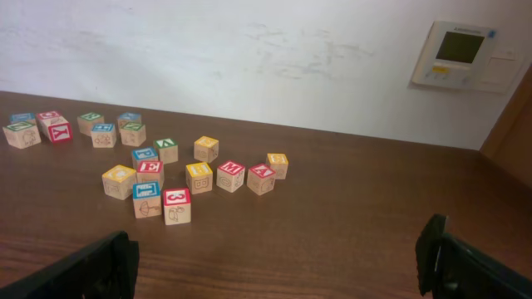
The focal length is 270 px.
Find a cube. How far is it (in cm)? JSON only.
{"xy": [176, 196], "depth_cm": 32.5}
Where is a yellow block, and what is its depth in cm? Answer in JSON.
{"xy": [198, 169], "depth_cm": 38.2}
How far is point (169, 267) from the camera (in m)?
0.275
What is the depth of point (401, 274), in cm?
30.8
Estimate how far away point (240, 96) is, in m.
0.604
